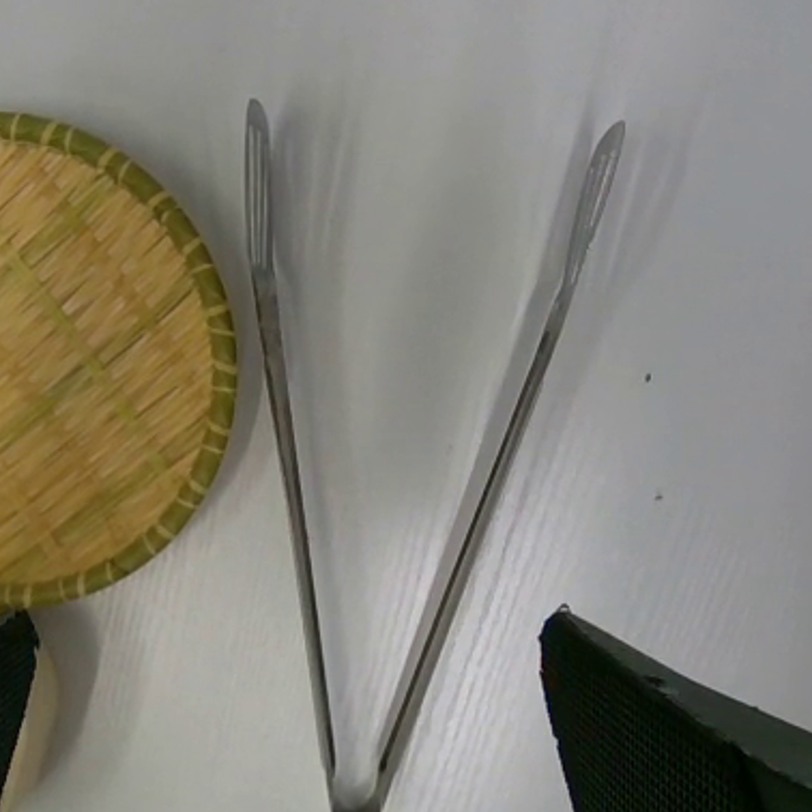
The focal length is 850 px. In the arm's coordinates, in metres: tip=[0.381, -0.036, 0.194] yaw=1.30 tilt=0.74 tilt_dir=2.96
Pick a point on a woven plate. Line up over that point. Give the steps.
Woven plate: at (5, 340)
Spot straight below the gripper: (323, 501)
Gap right in the picture ≈ -0.122 m
Gap up in the picture ≈ 0.061 m
Picture right, in the arm's axes = (cos(yaw), sin(yaw)) = (cos(1.30), sin(1.30)) = (0.267, 0.964)
Picture up, in the arm's axes = (-sin(yaw), cos(yaw)) = (-0.964, 0.267)
Move = gap right × picture right + gap up × picture up = -0.122 × (0.267, 0.964) + 0.061 × (-0.964, 0.267) = (-0.091, -0.101) m
Goal = tip + move = (0.381, -0.036) + (-0.091, -0.101) = (0.290, -0.137) m
Distance to move = √((-0.091)² + (-0.101)²) = 0.136 m
Lined up before moving (within 0.02 m)? 0.136 ≥ 0.02, so no
